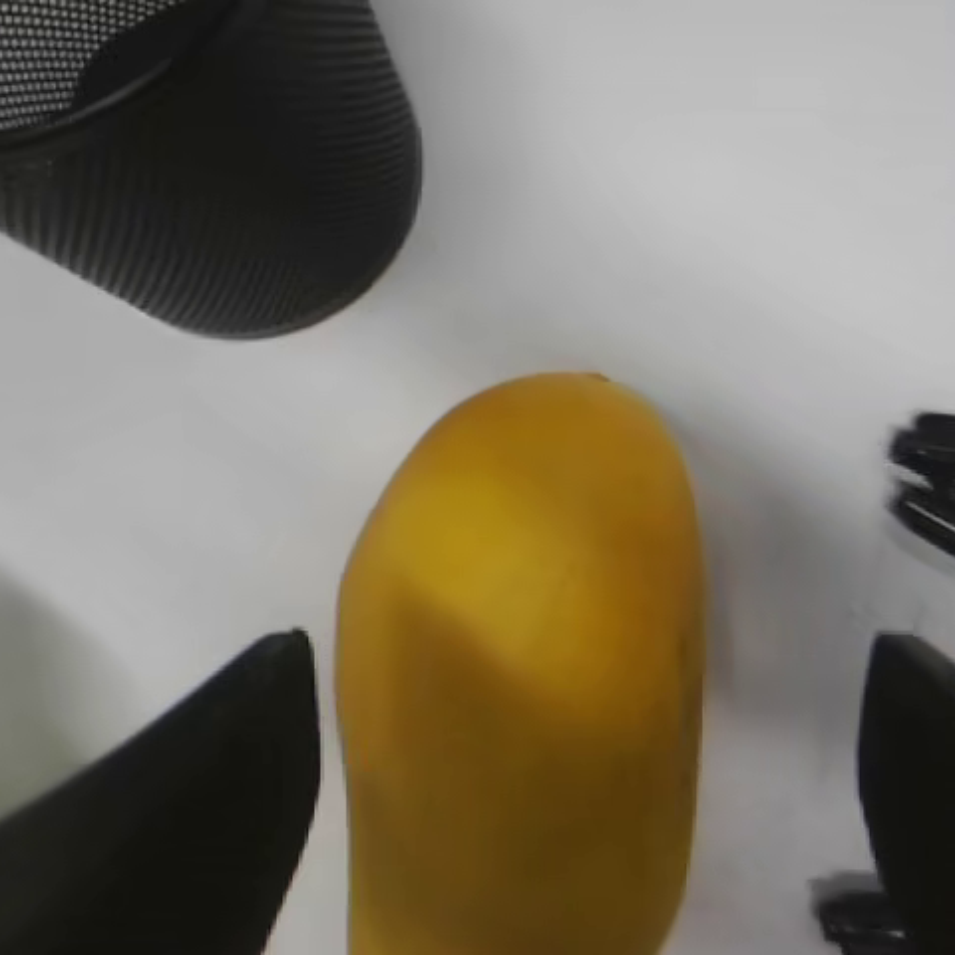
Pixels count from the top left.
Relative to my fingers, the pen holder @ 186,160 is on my left.
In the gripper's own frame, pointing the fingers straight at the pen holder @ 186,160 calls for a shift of 5cm to the left and 6cm up.
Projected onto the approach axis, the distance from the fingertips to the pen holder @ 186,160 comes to 3cm.
